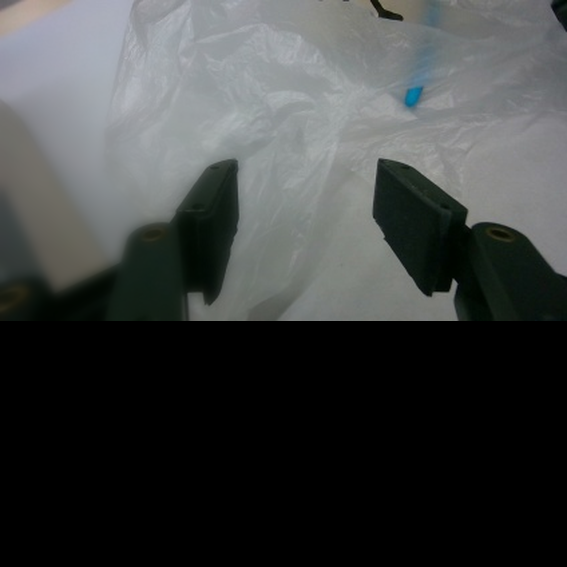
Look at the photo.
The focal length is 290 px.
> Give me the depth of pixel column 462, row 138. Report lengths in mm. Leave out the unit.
188
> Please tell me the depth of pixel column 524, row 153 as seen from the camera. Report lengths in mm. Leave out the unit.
180
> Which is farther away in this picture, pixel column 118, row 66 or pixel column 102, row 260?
pixel column 118, row 66
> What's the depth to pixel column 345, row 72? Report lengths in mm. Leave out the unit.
223
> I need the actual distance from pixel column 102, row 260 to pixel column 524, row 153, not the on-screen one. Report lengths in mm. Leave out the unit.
257
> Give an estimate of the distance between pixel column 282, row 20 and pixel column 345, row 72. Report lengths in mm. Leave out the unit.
72
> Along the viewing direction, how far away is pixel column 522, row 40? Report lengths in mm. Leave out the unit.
229
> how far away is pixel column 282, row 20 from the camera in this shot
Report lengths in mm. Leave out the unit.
242
